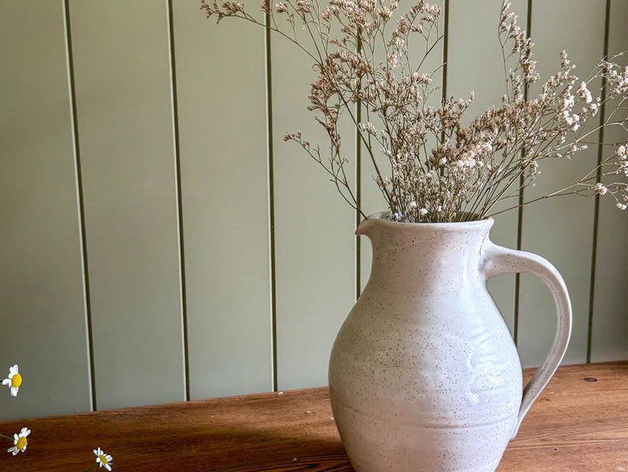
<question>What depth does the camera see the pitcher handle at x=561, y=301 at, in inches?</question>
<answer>In this image, the depth of the pitcher handle at x=561, y=301 is roughly 41.5 inches.</answer>
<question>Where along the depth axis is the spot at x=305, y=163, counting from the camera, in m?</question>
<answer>From the viewpoint of this photo, the spot at x=305, y=163 is 1.321 meters away.</answer>
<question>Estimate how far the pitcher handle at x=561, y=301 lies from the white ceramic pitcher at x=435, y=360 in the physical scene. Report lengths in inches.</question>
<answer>Measured in 3D, the distance from the white ceramic pitcher at x=435, y=360 to the pitcher handle at x=561, y=301 is 5.5 inches.</answer>
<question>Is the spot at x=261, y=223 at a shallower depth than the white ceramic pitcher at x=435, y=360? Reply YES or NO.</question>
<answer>NO</answer>
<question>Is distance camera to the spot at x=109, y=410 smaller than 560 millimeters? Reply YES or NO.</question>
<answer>NO</answer>
